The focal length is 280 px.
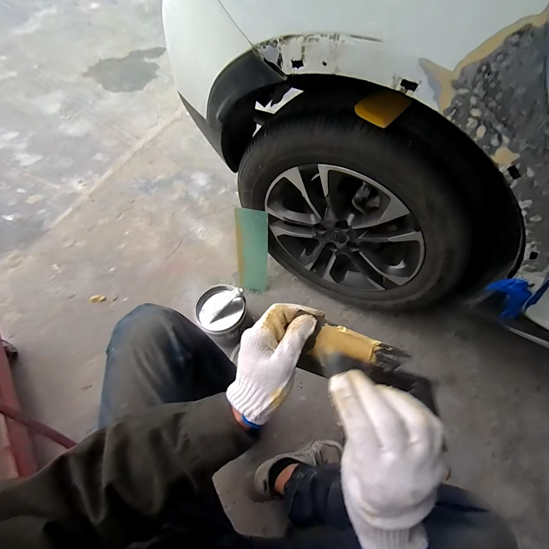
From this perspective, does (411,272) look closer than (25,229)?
Yes

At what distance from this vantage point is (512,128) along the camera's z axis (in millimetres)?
304

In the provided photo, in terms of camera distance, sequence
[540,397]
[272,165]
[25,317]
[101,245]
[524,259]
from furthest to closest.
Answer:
[101,245]
[25,317]
[540,397]
[272,165]
[524,259]

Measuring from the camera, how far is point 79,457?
29.2 cm

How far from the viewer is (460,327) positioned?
0.885m

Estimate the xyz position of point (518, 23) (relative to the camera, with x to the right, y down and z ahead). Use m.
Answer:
(0.234, -0.240, 0.249)

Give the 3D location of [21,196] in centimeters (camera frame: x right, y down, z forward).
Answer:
(-105.5, -32.6, 121.5)

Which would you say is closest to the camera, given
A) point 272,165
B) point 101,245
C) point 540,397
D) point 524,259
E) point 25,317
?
point 524,259

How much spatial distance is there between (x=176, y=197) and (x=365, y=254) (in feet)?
2.918

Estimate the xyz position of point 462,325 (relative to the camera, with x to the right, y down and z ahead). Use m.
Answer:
(0.627, 0.170, 0.882)

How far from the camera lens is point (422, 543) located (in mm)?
243

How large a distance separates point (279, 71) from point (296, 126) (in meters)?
0.112

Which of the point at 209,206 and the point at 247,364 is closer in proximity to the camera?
the point at 247,364

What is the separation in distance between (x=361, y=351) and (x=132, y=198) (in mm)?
1210

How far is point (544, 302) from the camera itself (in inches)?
20.90

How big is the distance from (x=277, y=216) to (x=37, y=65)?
1846 mm

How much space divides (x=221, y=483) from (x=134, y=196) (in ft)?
3.619

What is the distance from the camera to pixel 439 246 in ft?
1.745

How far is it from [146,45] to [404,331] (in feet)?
7.374

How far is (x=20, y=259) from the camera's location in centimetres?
105.7

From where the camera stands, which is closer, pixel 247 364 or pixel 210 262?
pixel 247 364

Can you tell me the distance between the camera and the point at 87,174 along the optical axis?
4.142 ft

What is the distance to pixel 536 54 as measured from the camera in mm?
257
